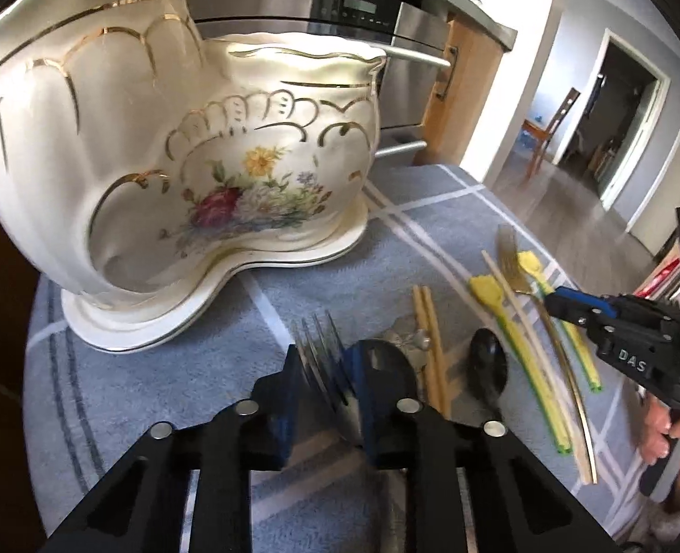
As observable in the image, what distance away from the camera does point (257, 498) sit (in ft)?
0.287

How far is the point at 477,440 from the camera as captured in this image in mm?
65

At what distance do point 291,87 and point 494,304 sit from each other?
0.568 feet

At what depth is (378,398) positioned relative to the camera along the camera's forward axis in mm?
84

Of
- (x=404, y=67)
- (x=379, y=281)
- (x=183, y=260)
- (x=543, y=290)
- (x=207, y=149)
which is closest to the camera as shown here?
(x=207, y=149)

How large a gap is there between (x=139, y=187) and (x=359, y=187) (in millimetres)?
95

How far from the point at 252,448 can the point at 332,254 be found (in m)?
0.103

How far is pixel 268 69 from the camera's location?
0.072 meters

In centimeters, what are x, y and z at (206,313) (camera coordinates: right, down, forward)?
(-6.9, 1.9, 13.7)

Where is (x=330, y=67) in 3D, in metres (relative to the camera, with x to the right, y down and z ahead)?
(-0.002, -0.069, 0.077)

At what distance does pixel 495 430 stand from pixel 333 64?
123 mm

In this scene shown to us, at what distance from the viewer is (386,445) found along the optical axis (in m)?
0.066

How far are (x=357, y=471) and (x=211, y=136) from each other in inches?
5.44

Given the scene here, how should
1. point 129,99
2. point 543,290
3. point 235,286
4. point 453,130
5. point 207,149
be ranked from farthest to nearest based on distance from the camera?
point 453,130 → point 543,290 → point 235,286 → point 207,149 → point 129,99

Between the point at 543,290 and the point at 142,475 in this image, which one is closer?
the point at 142,475

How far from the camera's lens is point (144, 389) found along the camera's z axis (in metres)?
0.104

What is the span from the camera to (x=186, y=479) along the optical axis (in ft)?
0.190

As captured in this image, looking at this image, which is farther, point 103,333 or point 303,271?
point 303,271

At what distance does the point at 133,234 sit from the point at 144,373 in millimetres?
79

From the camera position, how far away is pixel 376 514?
0.090 metres

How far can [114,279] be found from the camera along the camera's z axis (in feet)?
0.239

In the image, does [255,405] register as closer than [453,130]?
Yes

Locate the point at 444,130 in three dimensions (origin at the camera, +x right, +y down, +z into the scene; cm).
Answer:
(32.1, -44.2, 75.0)
